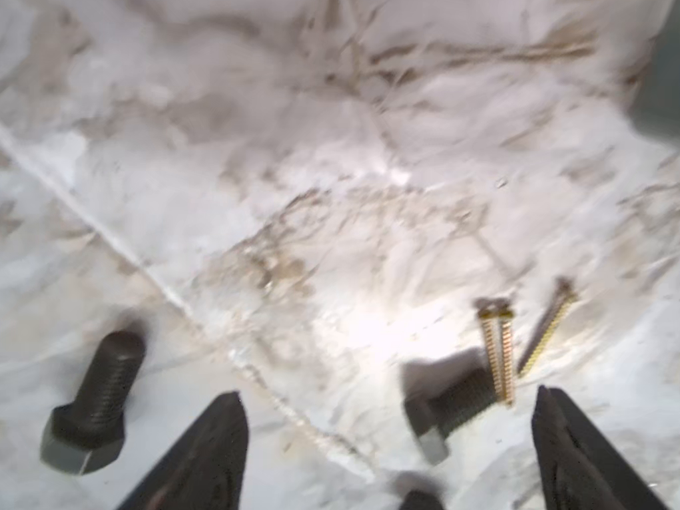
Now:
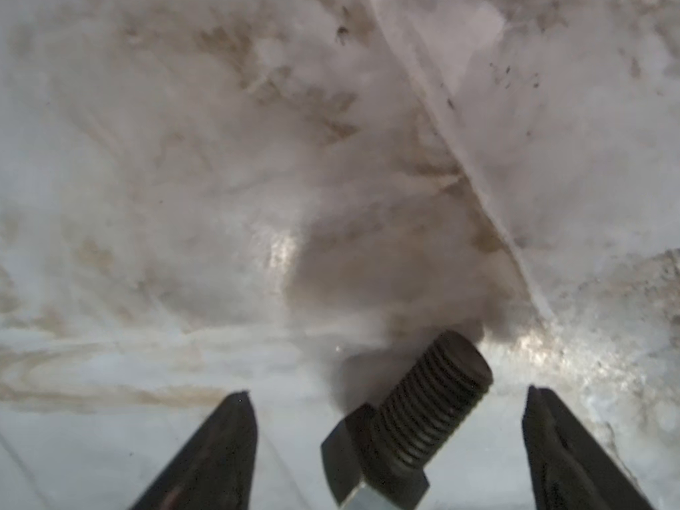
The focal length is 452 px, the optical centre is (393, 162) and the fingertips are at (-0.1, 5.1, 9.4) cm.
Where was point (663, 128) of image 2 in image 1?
[200, 174]
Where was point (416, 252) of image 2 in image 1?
[85, 286]
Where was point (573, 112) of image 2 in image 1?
[145, 178]
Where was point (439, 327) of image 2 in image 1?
[115, 331]
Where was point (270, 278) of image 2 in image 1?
[1, 329]
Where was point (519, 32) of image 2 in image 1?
[96, 142]
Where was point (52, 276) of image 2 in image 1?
out of view
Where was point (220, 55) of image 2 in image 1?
out of view
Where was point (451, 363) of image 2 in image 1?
[103, 350]
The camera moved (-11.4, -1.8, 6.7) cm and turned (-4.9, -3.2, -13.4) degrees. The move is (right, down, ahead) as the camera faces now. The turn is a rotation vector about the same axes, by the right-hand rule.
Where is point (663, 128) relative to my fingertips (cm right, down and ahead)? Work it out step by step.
Match in image 1: (200, 174)
Lens distortion: small
With the camera's turn undone = (200, 174) rotated by (4.9, 3.2, 13.4) degrees = (235, 94)
Shift in x = 235 - 663 = -428 px
Pixels from centre = 235 - 393 = -158 px
Depth = (focal length · move right - pixels from centre · move ahead) / shift = (452 · (-11.4) - (-158) · 6.7) / (-428) = (-5152.8 - (-1058.6)) / (-428) = -4094.2 / (-428) = 9.6 cm
Right of the camera = (x - centre x) · depth / focal length = (663 - 393) · 9.6 / 452 = 5.7 cm
Down from the camera = (y - centre y) · depth / focal length = (128 - 162) · 9.6 / 452 = -0.7 cm
Offset = (right, down, depth) - fingertips = (5.7, -0.7, 9.6) - (-0.1, 5.1, 9.4) = (5.8, -5.8, 0.2) cm
Between the fingers? no
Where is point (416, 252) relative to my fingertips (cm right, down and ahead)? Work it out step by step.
Match in image 1: (85, 286)
Lens distortion: small
With the camera's turn undone = (85, 286) rotated by (4.9, 3.2, 13.4) degrees = (109, 174)
Shift in x = 109 - 416 = -307 px
Pixels from centre = 109 - 393 = -284 px
Depth = (focal length · move right - pixels from centre · move ahead) / shift = (452 · (-11.4) - (-284) · 6.7) / (-307) = (-5152.8 - (-1902.8)) / (-307) = -3250 / (-307) = 10.6 cm
Right of the camera = (x - centre x) · depth / focal length = (416 - 393) · 10.6 / 452 = 0.5 cm
Down from the camera = (y - centre y) · depth / focal length = (252 - 162) · 10.6 / 452 = 2.1 cm
Offset = (right, down, depth) - fingertips = (0.5, 2.1, 10.6) - (-0.1, 5.1, 9.4) = (0.6, -3.0, 1.2) cm
Between the fingers? no
